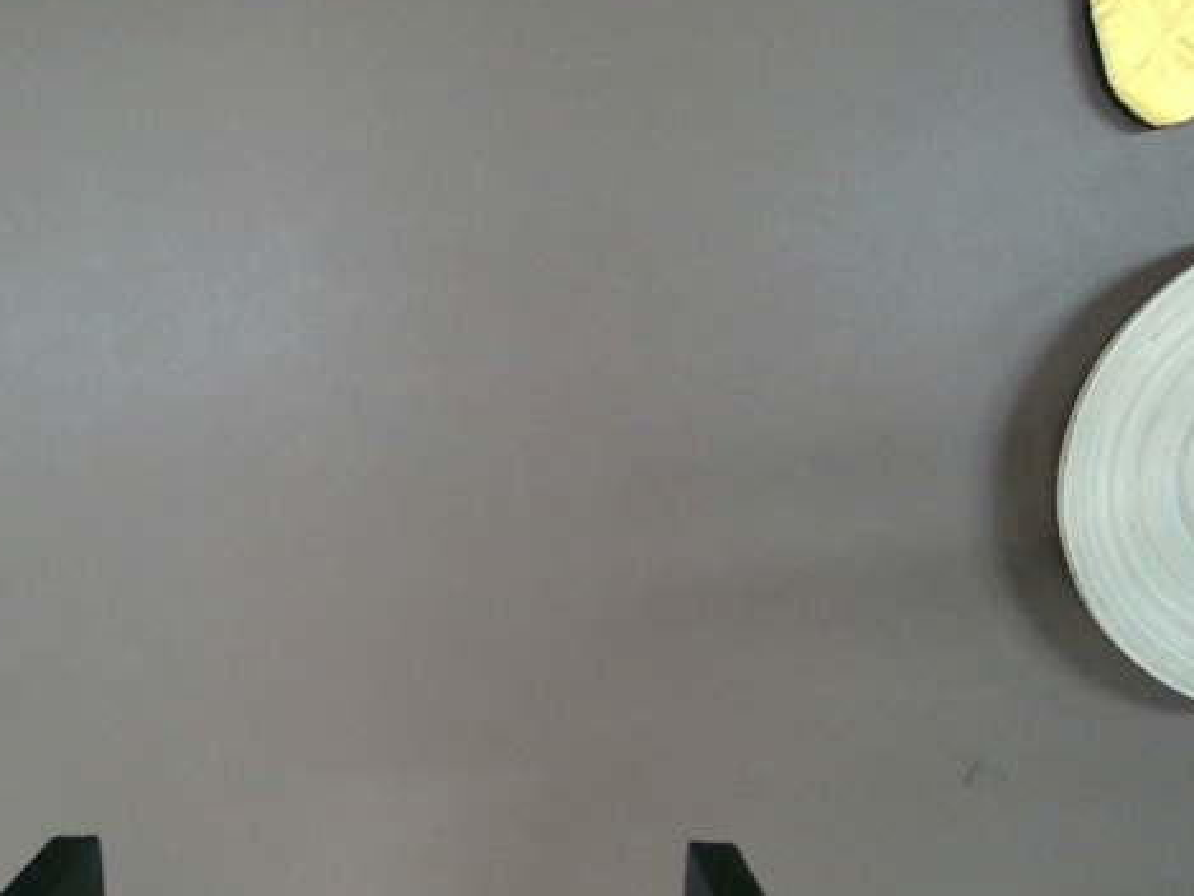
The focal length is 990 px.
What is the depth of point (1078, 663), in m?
0.64
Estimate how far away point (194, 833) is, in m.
0.69
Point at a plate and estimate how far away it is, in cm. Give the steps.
Pixel: (1164, 439)
Edges: (1160, 293), (1160, 678)
Apparent size = 678 − 293 = 385 px
Actual size ≈ 23.4 cm
Distance from the camera = focal length × actual size / apparent size = 990 × 23.4 / 385 = 60.2 cm
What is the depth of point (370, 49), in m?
0.60
